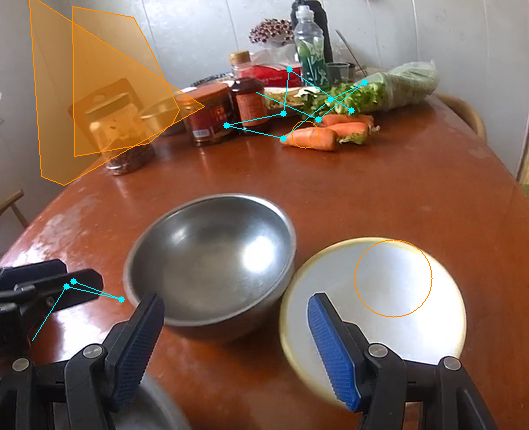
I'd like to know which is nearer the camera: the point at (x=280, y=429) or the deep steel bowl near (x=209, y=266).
The point at (x=280, y=429)
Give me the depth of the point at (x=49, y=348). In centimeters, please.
17.9 centimetres
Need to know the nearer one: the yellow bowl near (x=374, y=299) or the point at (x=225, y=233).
The yellow bowl near (x=374, y=299)
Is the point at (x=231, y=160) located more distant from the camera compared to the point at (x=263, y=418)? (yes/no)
Yes
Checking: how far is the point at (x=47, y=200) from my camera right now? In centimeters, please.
96.6 centimetres
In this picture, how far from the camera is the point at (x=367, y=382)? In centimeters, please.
6.5 centimetres
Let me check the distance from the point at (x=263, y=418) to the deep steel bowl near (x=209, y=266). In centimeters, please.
12.0 centimetres
